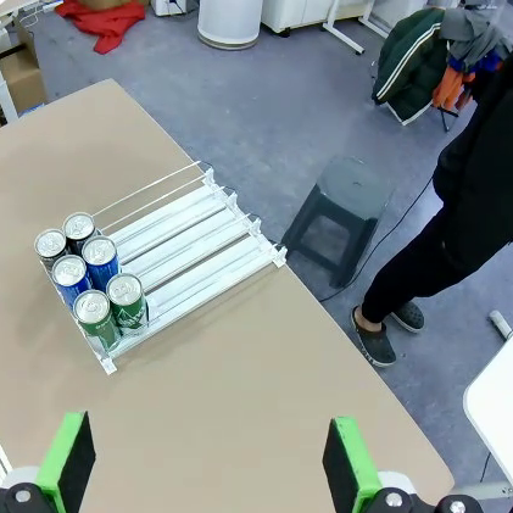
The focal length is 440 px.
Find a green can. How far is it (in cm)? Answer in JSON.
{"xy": [93, 311], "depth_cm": 59.7}
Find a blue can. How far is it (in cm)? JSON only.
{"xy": [100, 256], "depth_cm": 63.3}
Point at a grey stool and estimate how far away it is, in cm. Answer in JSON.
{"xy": [350, 195], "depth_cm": 146.3}
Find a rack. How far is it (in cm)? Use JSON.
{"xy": [193, 249], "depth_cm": 80.2}
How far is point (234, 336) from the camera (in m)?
0.736
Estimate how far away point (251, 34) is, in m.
2.340
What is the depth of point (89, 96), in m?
0.980
